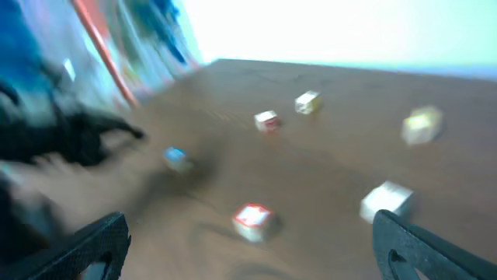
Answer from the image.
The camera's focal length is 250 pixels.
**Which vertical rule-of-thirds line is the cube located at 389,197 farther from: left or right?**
left

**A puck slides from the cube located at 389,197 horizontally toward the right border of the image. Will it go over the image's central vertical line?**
no

